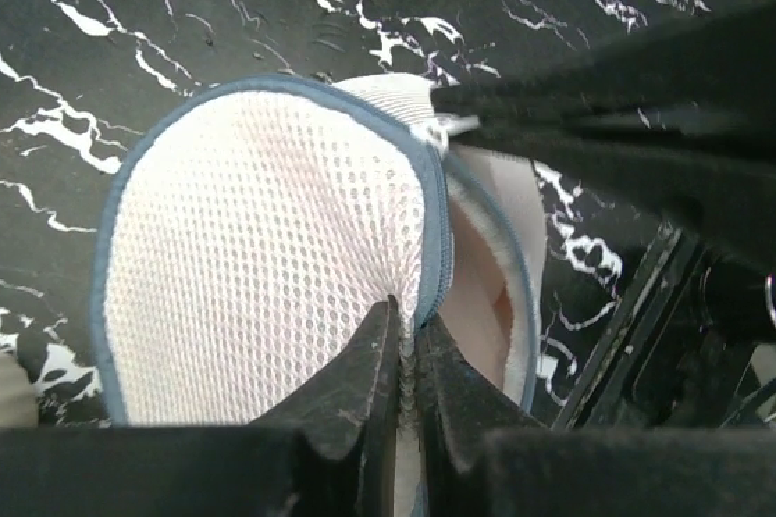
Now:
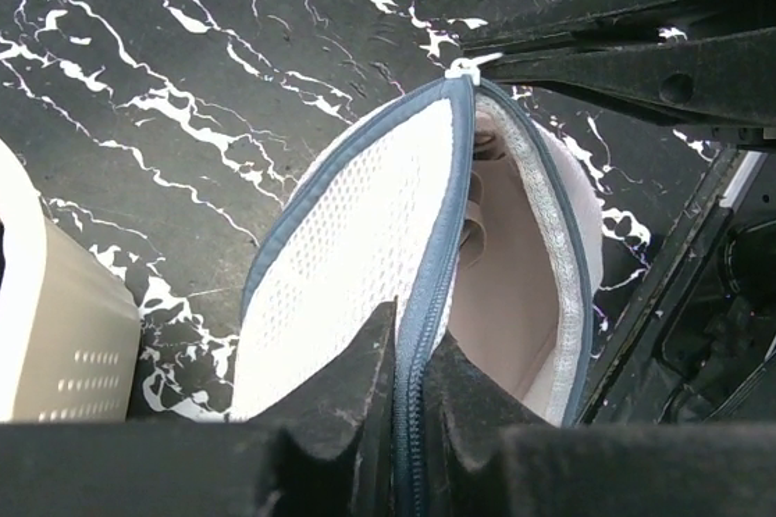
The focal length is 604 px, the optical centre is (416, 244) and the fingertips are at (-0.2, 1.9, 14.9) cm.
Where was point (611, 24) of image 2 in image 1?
[608, 109]
